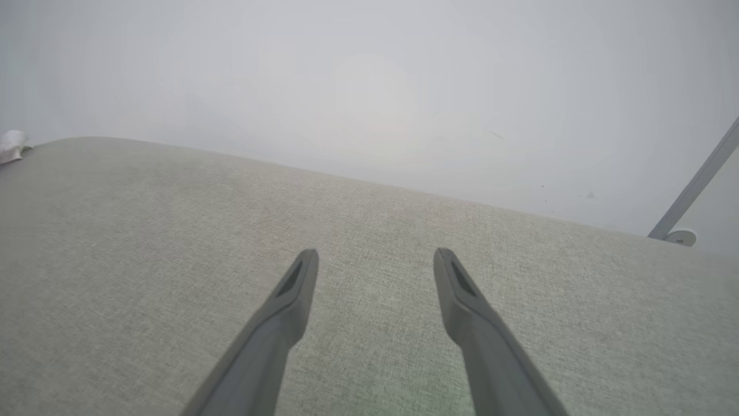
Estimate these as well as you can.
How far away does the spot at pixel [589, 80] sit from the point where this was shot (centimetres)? It's about 32.4 centimetres away.
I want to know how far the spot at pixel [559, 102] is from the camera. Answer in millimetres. The camera is 346 millimetres from the spot at pixel [559, 102].
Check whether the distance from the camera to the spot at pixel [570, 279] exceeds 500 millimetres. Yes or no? no
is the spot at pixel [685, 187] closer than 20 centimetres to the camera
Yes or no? no
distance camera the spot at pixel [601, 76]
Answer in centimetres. 31.8 centimetres, roughly.
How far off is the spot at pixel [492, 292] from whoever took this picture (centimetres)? Approximately 19.4 centimetres.
